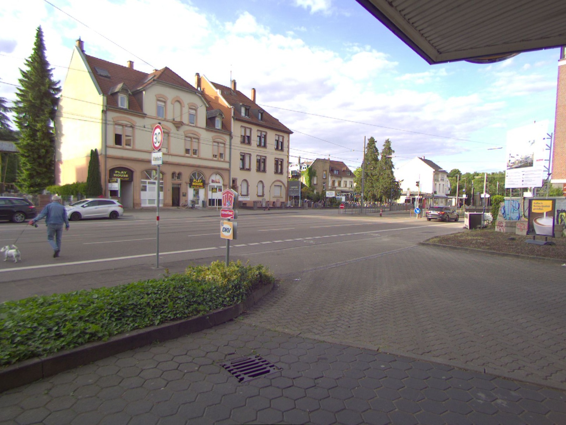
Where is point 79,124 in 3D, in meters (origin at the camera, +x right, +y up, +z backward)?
(-20.69, 8.57, -34.78)

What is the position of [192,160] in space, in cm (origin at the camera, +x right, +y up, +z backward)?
(-1048, 583, -4016)

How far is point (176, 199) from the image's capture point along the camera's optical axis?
39081mm

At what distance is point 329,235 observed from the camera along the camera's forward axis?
16804 millimetres

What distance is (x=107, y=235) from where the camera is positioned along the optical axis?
13831 millimetres

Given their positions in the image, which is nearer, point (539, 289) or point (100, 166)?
point (539, 289)

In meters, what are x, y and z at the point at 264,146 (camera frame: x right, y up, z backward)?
(-2.63, 9.01, -49.82)

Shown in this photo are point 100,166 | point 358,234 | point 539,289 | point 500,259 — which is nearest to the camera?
point 539,289

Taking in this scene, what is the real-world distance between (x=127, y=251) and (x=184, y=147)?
3547 cm

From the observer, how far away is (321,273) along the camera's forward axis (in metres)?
8.24

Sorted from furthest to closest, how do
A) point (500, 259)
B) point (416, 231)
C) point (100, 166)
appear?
point (100, 166) > point (416, 231) > point (500, 259)

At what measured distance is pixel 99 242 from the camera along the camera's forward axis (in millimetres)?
11914

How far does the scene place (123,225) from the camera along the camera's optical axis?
58.2ft

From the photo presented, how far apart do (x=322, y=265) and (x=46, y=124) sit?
41.2 metres

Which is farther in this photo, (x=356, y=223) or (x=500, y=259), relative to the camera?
(x=356, y=223)

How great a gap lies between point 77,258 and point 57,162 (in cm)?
3614

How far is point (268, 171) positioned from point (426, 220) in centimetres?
2584

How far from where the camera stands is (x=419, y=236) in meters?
16.5

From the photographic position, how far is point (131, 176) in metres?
34.7

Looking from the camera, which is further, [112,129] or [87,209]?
[112,129]

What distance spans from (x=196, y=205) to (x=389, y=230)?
989 inches

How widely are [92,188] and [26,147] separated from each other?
14186mm

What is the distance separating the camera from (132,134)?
1352 inches
